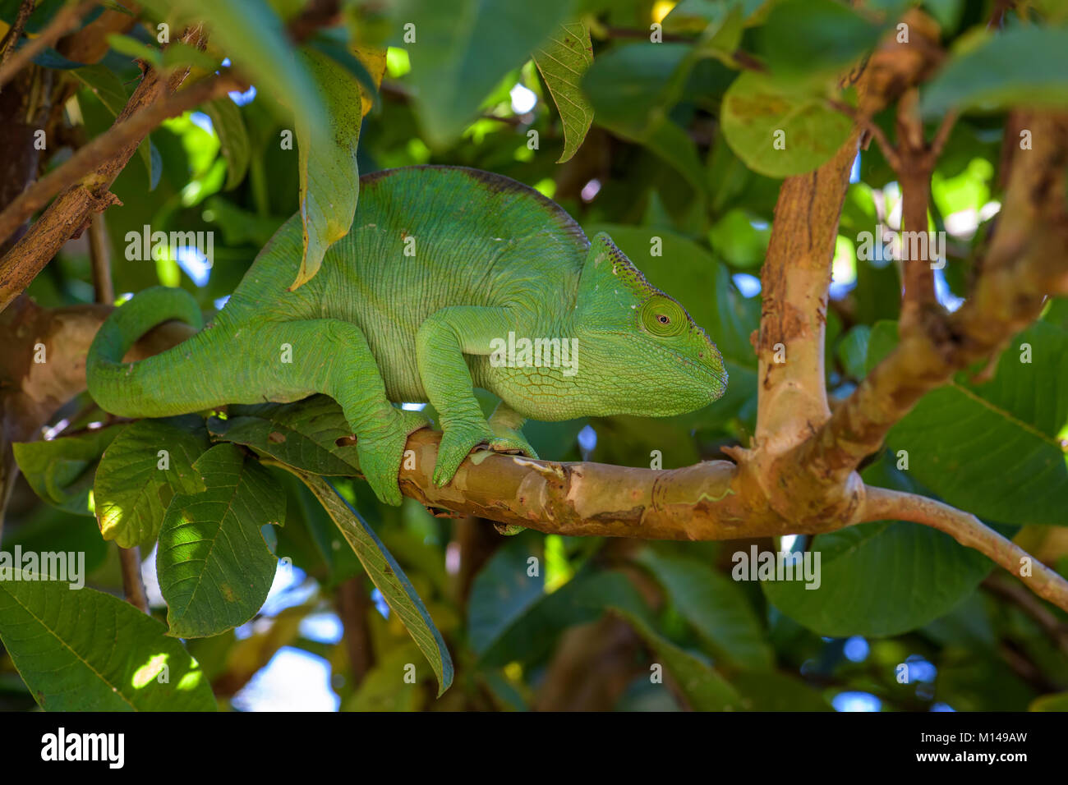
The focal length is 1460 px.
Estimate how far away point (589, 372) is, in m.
0.785
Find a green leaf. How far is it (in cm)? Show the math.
Location: (329, 164)
Edges: (310, 280), (335, 62)
Size in pixels = sqrt((335 - 310)^2 + (280 - 62)^2) = 219 px
Physical size: about 10.0 cm
Distance from the camera = focal length * physical size / size in pixels = 1460 * 10.0 / 219 = 66.7 cm
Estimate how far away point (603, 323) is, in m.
0.779
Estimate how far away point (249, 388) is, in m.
0.790
